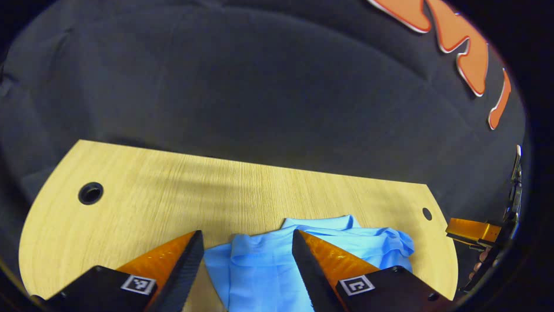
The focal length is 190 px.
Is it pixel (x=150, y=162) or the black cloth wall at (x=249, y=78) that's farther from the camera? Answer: Pixel (x=150, y=162)
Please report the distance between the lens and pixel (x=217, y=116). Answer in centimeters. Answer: 29.0 centimeters
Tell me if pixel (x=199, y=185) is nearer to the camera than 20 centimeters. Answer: No
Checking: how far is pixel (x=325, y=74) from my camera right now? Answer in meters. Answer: 0.244 meters
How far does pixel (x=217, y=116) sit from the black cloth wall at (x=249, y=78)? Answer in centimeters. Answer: 9.1 centimeters
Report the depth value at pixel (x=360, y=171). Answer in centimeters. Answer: 43.6 centimeters
